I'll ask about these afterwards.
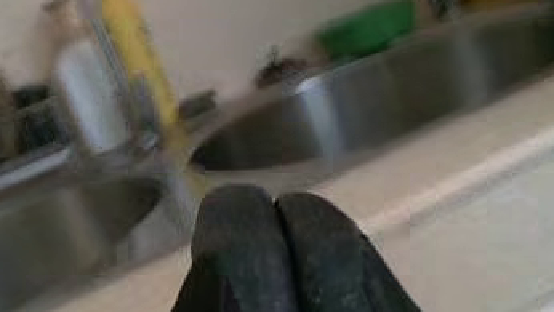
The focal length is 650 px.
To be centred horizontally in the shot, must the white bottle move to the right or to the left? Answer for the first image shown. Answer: right
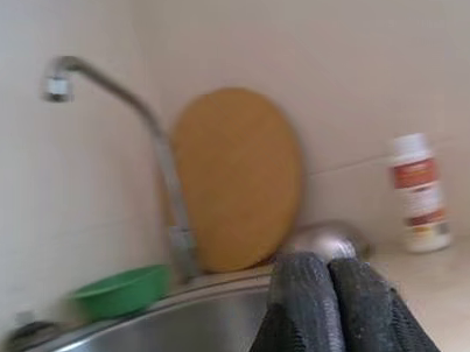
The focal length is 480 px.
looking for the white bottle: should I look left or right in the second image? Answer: right
